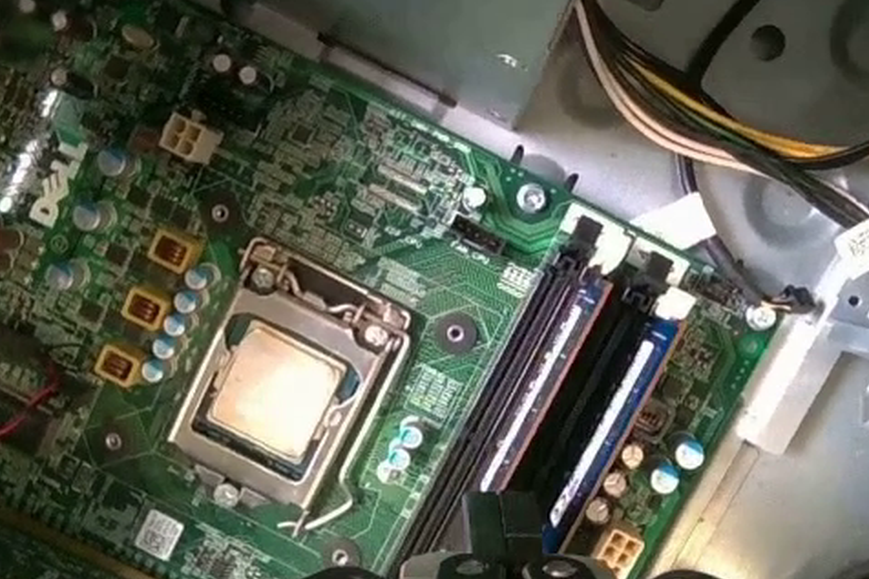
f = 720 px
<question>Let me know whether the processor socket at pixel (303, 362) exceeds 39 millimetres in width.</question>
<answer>Yep</answer>
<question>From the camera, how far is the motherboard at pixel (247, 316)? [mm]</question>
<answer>Looks like 204 millimetres.</answer>
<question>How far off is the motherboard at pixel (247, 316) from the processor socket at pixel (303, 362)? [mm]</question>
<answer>Estimated: 21 millimetres.</answer>
